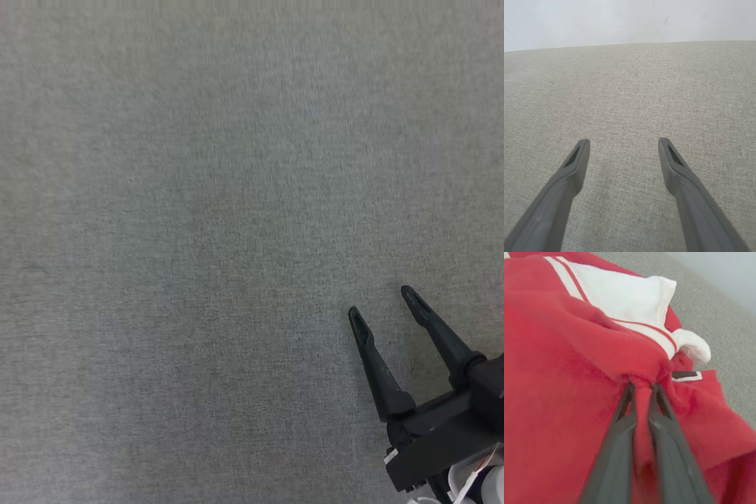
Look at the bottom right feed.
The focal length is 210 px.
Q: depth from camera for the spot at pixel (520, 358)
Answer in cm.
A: 14.0 cm
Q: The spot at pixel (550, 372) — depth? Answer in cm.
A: 13.8 cm
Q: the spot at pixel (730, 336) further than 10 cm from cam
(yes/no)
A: yes
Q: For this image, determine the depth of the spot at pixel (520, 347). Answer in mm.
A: 142 mm
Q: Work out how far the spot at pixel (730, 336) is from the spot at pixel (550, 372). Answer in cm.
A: 19.5 cm
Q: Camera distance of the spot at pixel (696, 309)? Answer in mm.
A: 237 mm
